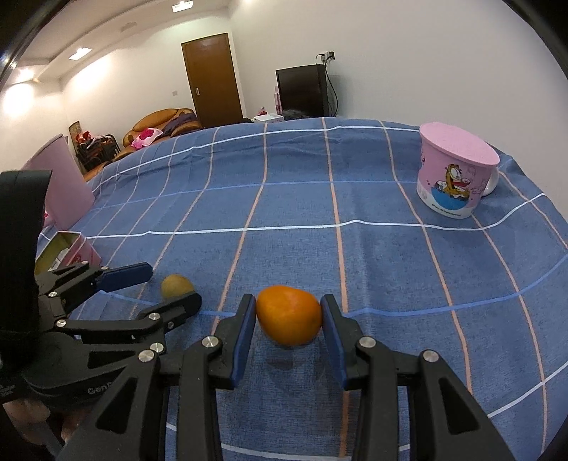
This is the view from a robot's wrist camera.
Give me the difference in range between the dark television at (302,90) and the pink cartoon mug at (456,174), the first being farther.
122.5 cm
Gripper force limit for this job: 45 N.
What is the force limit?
The gripper force limit is 45 N.
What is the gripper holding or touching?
The gripper has a round orange fruit between its fingers.
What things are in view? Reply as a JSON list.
["black gripper", "round orange fruit", "small brownish-green round object", "pink lidded cartoon mug", "blue striped tablecloth", "dark screen", "brown door", "brown chair"]
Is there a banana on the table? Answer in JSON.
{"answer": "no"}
